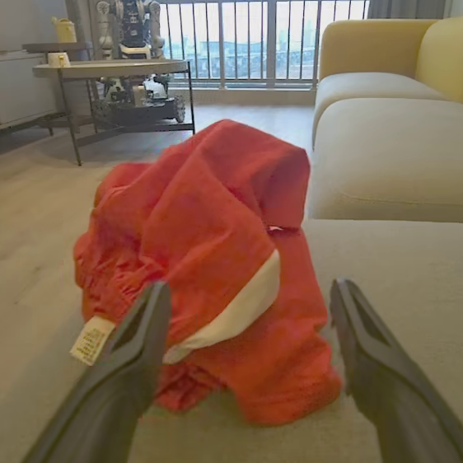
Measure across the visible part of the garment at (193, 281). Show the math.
Physical span ≈ 17.3 cm
Edge pixels: (173, 146), (210, 394)
Span in the image = √((210 − 173)² + (394 − 146)²) = 251 px
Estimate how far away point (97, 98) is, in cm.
253.2
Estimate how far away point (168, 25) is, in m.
3.328
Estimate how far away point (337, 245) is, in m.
0.438
